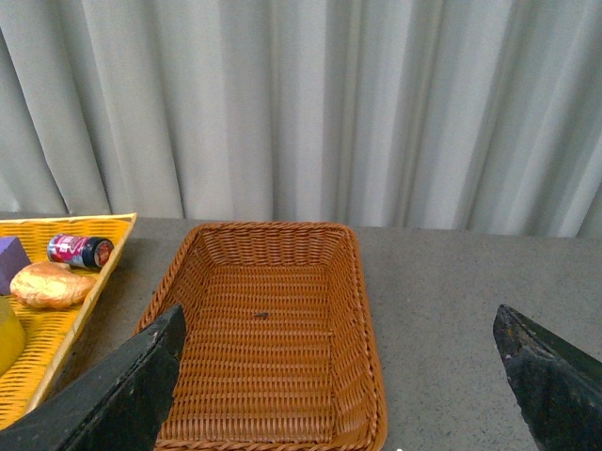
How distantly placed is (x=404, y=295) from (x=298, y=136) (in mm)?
307

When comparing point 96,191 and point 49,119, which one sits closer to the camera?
point 49,119

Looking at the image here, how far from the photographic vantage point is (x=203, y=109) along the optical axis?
1.976 ft

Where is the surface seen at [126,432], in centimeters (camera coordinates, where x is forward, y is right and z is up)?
(7.3, -3.4, -4.0)

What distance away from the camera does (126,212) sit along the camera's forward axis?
728 mm

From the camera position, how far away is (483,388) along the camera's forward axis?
1.315 ft

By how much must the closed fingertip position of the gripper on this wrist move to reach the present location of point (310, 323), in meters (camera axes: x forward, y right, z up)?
(0.362, 0.004, -0.093)

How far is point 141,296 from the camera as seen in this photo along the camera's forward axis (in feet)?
1.718

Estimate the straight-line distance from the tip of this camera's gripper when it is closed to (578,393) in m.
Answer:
0.055

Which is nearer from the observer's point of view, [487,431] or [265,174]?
[487,431]

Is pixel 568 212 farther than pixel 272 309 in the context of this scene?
Yes

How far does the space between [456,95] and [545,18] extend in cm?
15.0

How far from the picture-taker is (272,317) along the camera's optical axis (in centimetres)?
47.1

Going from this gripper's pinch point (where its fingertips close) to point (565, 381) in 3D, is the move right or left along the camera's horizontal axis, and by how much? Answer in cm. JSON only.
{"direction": "right", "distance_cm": 4.6}

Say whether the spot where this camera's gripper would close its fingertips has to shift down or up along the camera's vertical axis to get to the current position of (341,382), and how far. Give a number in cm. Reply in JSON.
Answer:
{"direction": "down", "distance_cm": 13.2}

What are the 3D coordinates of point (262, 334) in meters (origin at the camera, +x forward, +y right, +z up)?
(0.445, -0.046, -0.125)

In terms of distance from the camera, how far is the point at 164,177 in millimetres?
664

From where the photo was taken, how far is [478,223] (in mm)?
718

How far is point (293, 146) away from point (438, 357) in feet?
1.306

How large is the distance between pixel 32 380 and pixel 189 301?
0.178 metres

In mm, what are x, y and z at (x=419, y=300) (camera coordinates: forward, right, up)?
(524, 165, -98)

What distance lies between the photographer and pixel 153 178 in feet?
2.179

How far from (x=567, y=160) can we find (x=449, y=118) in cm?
22.6

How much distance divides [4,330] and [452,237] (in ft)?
2.190

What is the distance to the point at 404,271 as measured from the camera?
1.919 feet

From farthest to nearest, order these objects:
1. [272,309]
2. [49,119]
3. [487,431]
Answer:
[49,119] > [272,309] > [487,431]

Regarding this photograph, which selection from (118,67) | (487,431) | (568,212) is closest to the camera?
(487,431)
